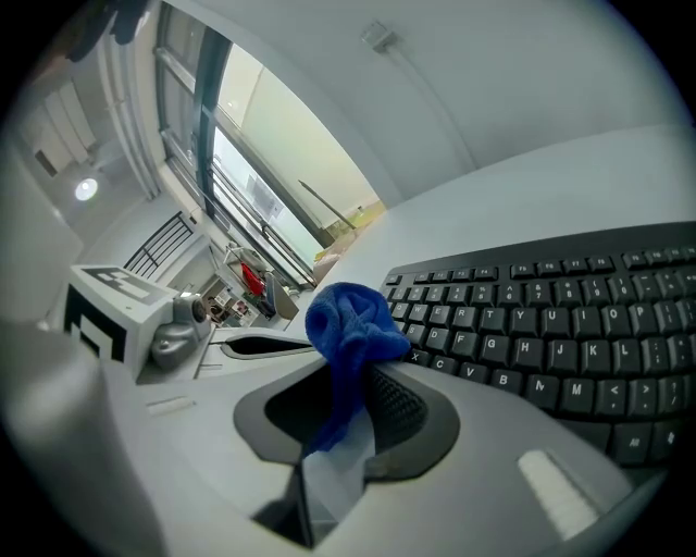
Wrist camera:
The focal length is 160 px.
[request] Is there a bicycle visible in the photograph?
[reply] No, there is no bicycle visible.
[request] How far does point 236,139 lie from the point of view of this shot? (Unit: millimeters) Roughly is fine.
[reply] 1052
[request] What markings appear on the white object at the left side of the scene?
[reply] Black, blocky square markings
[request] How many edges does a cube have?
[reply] Twelve edges
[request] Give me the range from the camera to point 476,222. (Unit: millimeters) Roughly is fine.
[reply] 196
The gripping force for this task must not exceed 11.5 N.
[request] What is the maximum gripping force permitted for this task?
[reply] 11.5 N
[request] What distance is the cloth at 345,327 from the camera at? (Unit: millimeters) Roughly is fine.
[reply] 95
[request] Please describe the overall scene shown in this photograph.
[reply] A wide-angle view shows a gripper holding a piece of blue fabric over a white surface, with a black keyboard to the right. Behind it are a tilted indoor space with a window or glazed opening, a railing and a lit ceiling lamp. A white object bearing black square markings stands to the left.
